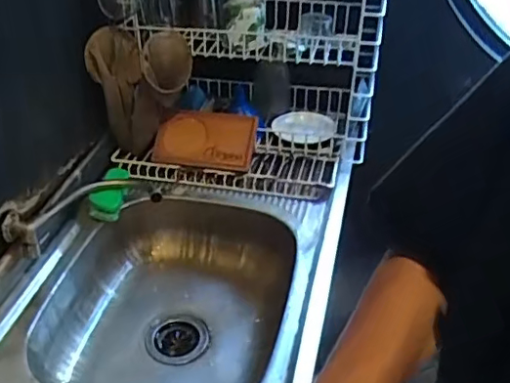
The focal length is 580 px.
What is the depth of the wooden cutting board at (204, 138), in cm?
118.7
